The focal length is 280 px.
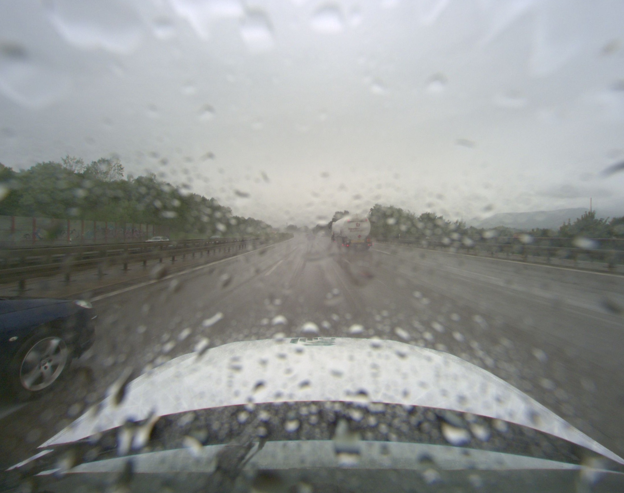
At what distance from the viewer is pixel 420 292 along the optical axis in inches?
286

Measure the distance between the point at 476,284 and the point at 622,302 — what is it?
275cm

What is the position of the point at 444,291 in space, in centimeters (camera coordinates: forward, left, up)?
(721, -340, -113)

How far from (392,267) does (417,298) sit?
1666 cm

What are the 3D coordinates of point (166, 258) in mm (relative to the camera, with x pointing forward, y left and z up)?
(13477, 7091, -563)

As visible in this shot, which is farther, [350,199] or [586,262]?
[350,199]

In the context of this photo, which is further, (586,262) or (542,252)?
(542,252)

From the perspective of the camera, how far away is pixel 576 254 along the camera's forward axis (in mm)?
11544

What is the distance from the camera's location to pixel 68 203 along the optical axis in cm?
4891

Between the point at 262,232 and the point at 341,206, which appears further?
the point at 262,232

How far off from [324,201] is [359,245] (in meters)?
4.64

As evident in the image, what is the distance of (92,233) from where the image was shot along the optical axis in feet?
118

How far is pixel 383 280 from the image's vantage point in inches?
899

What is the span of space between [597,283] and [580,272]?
2.51m

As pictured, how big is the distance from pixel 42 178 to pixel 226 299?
77.7m

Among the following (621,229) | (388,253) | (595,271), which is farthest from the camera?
(621,229)

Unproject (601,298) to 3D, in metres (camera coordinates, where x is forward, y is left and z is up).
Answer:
(6.17, -6.31, -1.10)

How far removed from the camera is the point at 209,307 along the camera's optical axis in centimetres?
614

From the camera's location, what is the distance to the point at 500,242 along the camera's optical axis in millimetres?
17936

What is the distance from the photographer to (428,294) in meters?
7.08

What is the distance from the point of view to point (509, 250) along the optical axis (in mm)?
15913

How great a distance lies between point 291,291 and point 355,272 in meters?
16.2

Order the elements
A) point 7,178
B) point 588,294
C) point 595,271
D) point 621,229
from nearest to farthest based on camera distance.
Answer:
point 588,294 → point 595,271 → point 7,178 → point 621,229
